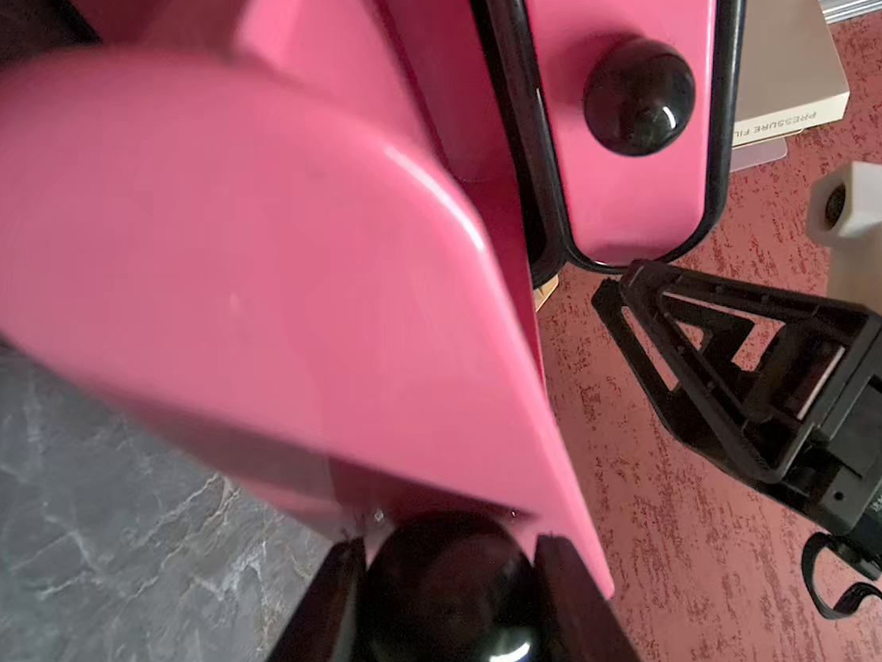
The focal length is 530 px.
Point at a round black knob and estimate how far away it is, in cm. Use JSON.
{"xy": [638, 96], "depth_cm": 14.4}
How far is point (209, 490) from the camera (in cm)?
17.2
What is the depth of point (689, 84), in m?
0.146
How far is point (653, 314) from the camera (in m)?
0.205
